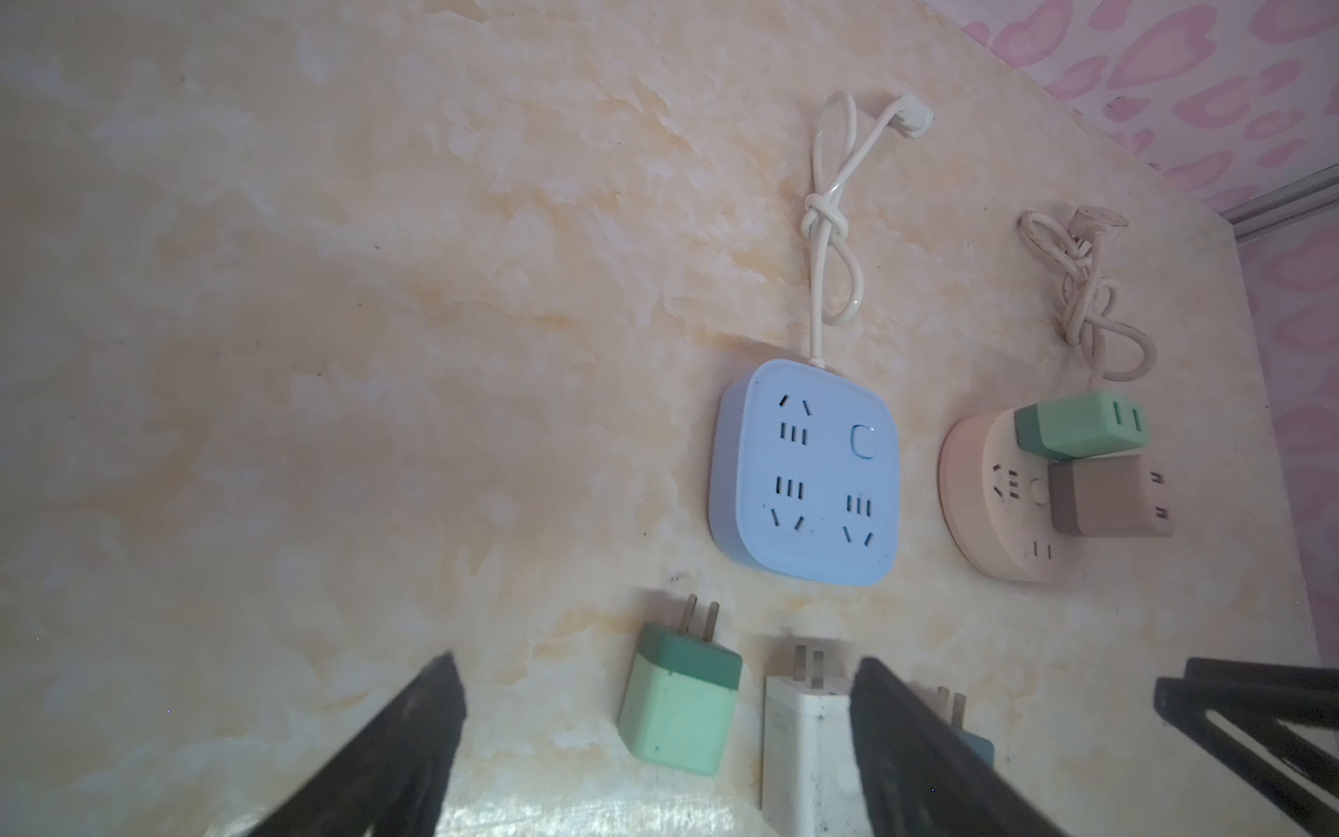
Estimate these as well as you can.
- the light green plug at (1095, 423)_width: 3 cm.
- depth order the light green plug at (1095, 423) vs the green charger at (681, 695) - farther: The light green plug.
- point-to-point distance the green charger at (681, 695)–the light green plug at (1095, 423): 26 cm.
